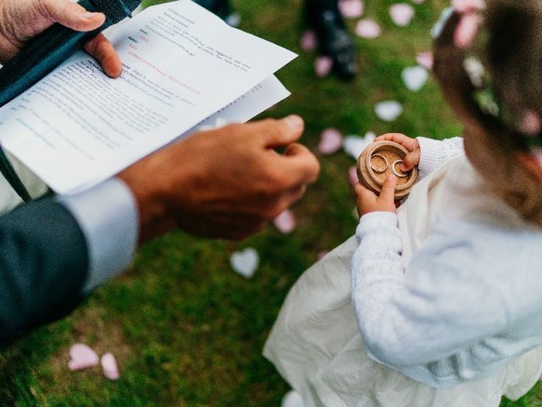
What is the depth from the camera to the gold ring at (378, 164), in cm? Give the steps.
Edge pixels: (378, 153), (378, 173)
Real span across the line of sight ≈ 4.5 cm
Apparent span = 173 − 153 = 20 px
Focal length ≈ 500 px
Distance from the camera = focal length × real span / apparent span = 500 × 4.5 / 20 = 112.5 cm
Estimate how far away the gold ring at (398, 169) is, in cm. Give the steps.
Edge pixels: (395, 159), (402, 177)
Real span across the line of sight ≈ 4.3 cm
Apparent span = √((402 − 395)² + (177 − 159)²) = 19 px
Distance from the camera = focal length × real span / apparent span = 500 × 4.3 / 19 = 113.2 cm
